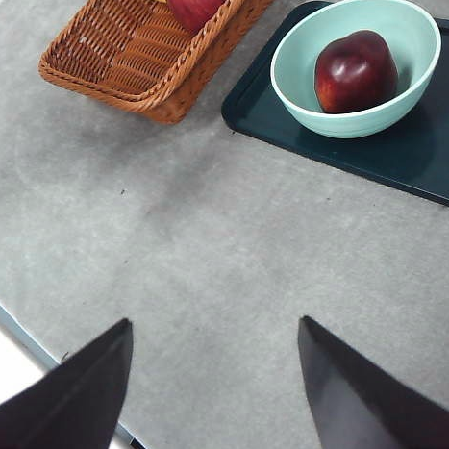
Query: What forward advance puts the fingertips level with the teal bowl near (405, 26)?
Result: about 0.260 m
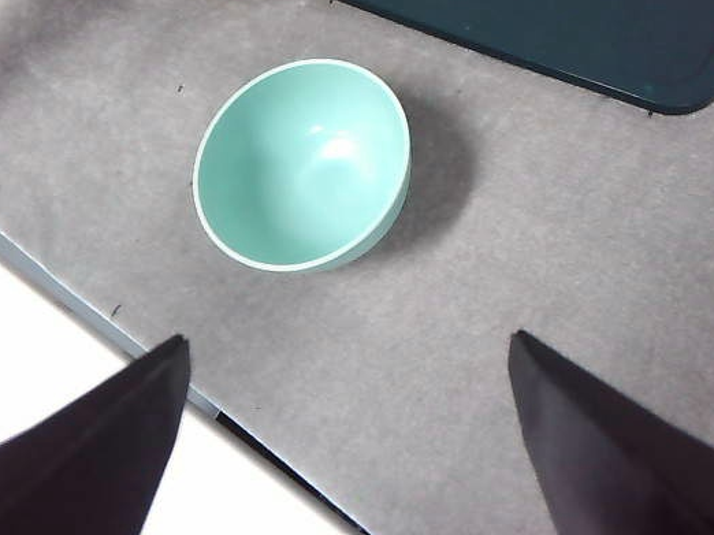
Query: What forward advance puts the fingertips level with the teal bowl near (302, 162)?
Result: about 0.250 m
